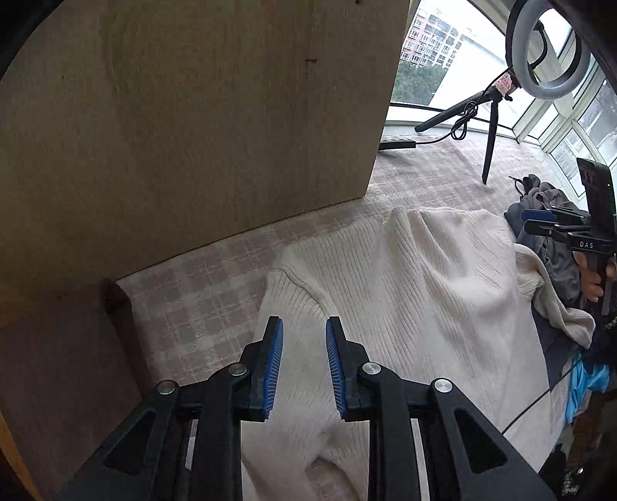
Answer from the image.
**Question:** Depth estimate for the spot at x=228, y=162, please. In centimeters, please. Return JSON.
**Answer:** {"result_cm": 15.9}

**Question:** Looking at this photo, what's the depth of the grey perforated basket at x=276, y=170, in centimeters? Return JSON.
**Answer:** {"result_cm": null}

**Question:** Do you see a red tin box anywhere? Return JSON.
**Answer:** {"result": false}

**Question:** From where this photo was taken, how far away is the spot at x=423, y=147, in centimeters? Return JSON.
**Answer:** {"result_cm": 30.2}

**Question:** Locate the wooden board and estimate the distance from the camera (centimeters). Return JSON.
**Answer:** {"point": [192, 115], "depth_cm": 11.7}

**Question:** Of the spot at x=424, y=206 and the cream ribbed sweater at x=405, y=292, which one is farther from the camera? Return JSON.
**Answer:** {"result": "spot at x=424, y=206"}

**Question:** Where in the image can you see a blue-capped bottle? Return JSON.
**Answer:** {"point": null}

